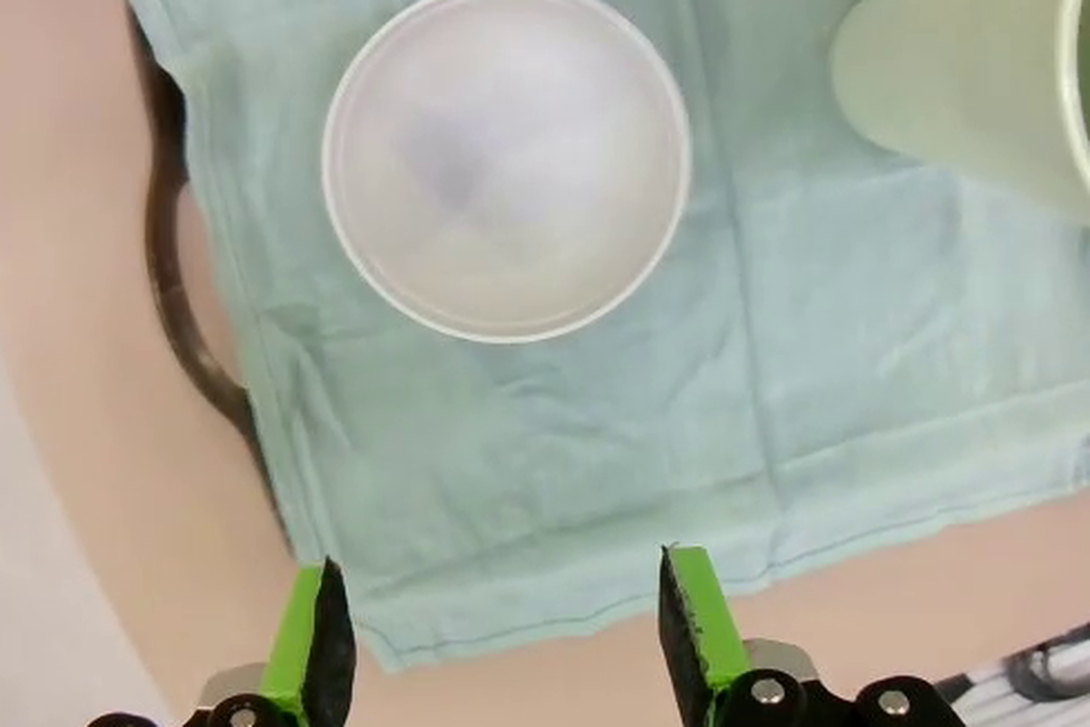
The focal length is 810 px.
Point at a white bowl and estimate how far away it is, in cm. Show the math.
Position in the image: (509, 161)
Opposite edges: (322, 161), (689, 161)
Span in pixels = 689 - 322 = 367 px
True span: about 11.9 cm
Distance from the camera = focal length * true span / span in pixels = 810 * 11.9 / 367 = 26.3 cm
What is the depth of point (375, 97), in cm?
27.2
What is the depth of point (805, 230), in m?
0.311
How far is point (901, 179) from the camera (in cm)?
30.5
